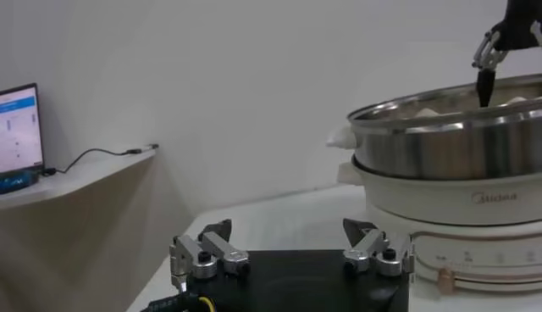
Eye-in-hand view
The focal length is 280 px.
Depth estimate for the spot at pixel <289, 69>, please.
71.4 cm.
Please determine how far apart the spot at pixel <166, 41> and the spot at pixel <337, 22> are.
43.7 cm or so.
So how far away from us is the spot at pixel <293, 201> in this picture?
74.7 cm or so.
Depth order question: does the spot at pixel <337, 22> come after the spot at pixel <395, 225> going away from the camera? Write 1 for yes and 0 for no.
1
In this image, is the spot at pixel <452, 245> over 19 cm away from the camera? Write 1 for yes and 0 for no.
1
Distance of the spot at pixel <166, 41> from the lens?
It's roughly 72.1 cm from the lens.
What's the camera depth reading for the spot at pixel <81, 104>?
I'd say 78.1 cm.
what is distance between the spot at pixel <81, 104> and the spot at pixel <395, 225>
Straight line: 84.7 cm.
